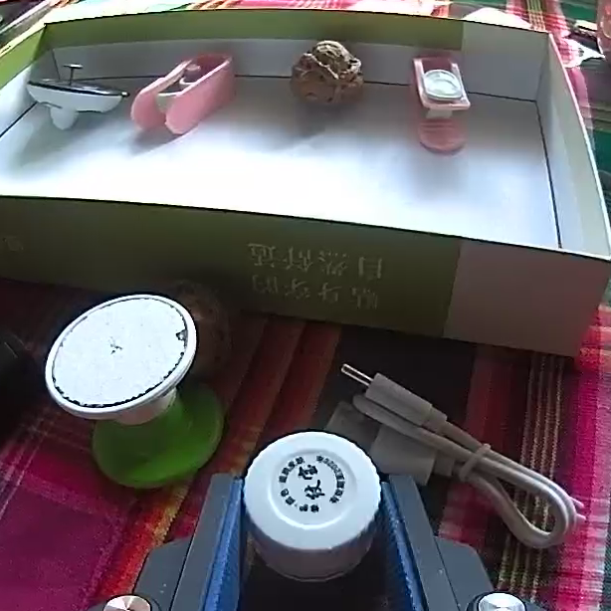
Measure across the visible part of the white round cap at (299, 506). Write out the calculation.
Real size: about 2.5 cm
Endpoints: (245, 506), (378, 506)
Size in the image = 378 - 245 = 133 px
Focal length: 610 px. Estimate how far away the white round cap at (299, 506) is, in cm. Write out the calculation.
Distance = focal length * real size / size in the image = 610 * 2.5 / 133 = 11.5 cm
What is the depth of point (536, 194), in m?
0.199
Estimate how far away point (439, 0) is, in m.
0.339
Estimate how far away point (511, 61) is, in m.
0.229
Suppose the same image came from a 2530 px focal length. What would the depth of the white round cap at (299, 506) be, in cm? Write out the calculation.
Distance = focal length * real size / size in the image = 2530 * 2.5 / 133 = 47.6 cm
